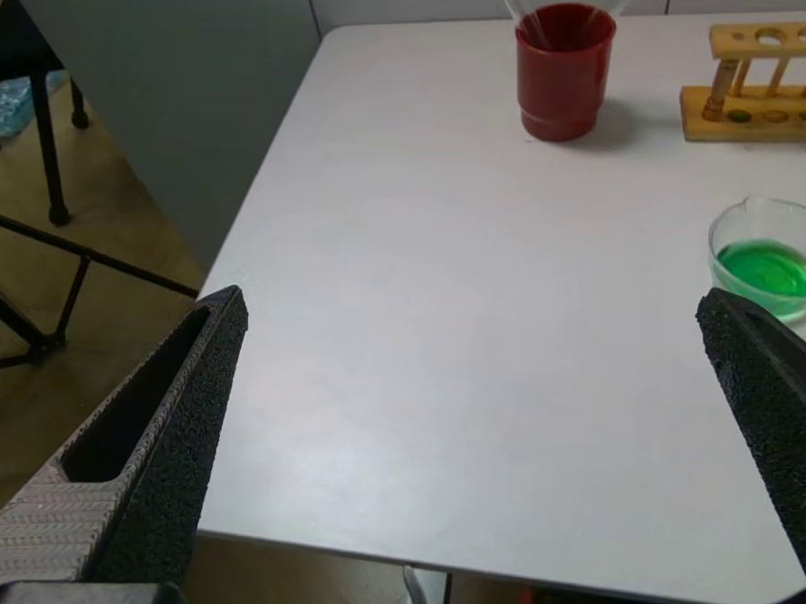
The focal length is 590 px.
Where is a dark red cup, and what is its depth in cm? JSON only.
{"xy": [565, 33], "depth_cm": 51.7}
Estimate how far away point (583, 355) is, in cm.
40.4
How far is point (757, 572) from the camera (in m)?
0.315
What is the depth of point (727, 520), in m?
0.332
